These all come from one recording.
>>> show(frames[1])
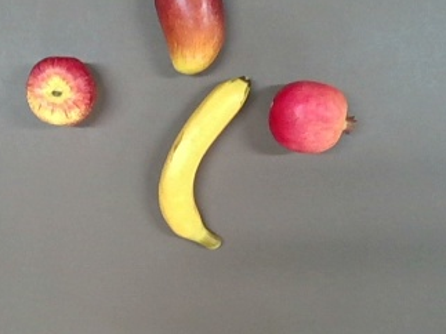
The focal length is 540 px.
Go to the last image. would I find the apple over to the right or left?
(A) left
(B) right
(A) left
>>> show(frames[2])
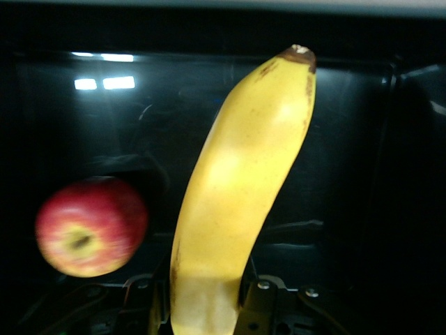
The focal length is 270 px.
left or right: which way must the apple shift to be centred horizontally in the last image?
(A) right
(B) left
(A) right
